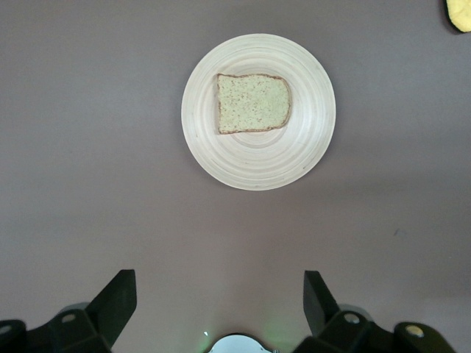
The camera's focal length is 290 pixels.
I'm aiming for the plate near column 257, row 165: left or right from here?
=> right
1000 millimetres forward along the gripper axis — would that still leave it short of the plate?
=> no
How far do you have to raise or lower the gripper, in its own frame, to point straight at the plate?
=> up: 54 millimetres
